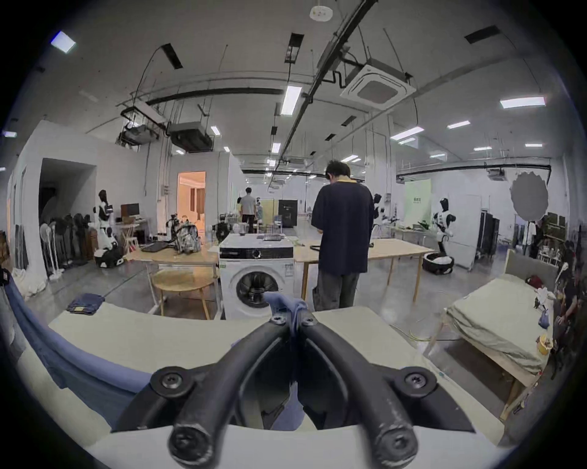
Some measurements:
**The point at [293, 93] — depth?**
2.70 metres

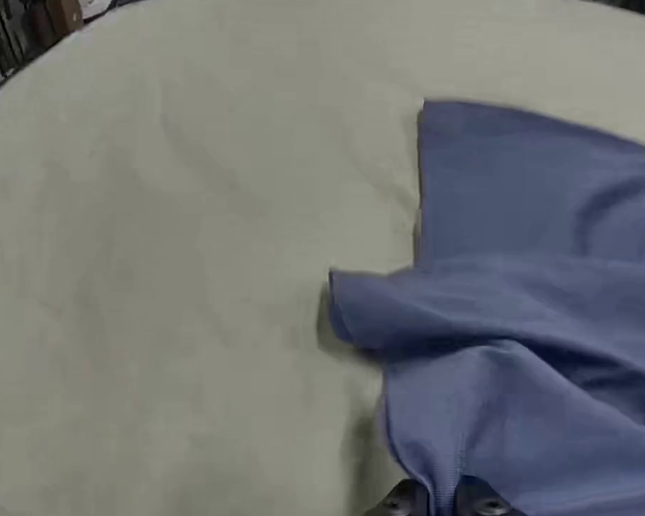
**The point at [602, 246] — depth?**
0.19 metres

